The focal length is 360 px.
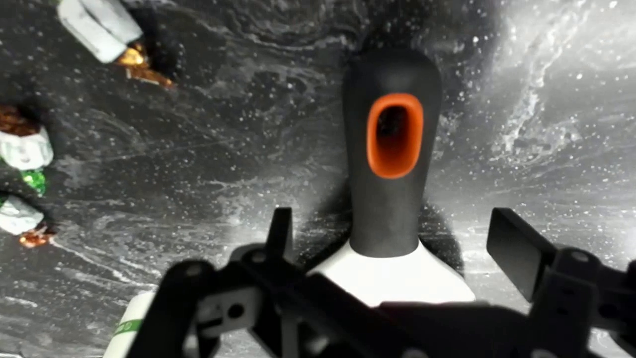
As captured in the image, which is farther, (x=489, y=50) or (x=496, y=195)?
(x=496, y=195)

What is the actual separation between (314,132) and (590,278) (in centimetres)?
11.4

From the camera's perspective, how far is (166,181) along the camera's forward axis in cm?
19.6

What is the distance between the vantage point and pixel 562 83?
0.485 feet

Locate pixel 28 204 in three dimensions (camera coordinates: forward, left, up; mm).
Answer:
(209, 167, -14)

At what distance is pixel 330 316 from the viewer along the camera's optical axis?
0.083 metres

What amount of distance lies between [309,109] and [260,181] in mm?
55

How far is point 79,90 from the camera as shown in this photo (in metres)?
0.154

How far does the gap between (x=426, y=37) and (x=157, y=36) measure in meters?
0.099

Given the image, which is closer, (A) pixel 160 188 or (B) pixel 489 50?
(B) pixel 489 50

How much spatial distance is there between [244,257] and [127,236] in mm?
159

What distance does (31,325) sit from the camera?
353 millimetres

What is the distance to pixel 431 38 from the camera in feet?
0.441

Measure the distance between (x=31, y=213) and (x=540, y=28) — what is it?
0.265 m

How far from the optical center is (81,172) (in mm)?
191

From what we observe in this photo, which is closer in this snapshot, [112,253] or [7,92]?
[7,92]

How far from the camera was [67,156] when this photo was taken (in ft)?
0.600

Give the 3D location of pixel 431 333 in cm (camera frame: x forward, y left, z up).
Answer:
(8.5, -2.6, -3.6)

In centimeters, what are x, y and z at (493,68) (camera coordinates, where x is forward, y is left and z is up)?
(14.3, -6.8, 4.4)

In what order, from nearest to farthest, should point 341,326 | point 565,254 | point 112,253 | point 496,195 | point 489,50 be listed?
point 341,326
point 565,254
point 489,50
point 496,195
point 112,253

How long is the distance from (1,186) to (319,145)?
0.178 metres

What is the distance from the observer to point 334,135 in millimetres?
169

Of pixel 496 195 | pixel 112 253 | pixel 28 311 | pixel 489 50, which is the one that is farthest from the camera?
pixel 28 311
